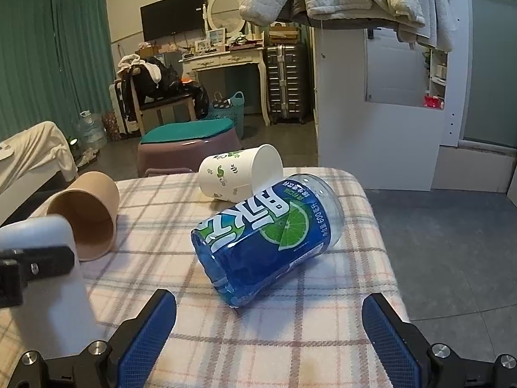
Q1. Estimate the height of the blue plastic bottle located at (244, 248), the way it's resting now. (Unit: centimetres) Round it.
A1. 7 centimetres

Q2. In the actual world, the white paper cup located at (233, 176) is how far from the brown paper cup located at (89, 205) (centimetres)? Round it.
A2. 21 centimetres

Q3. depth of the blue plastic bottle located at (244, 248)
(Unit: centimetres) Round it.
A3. 17 centimetres

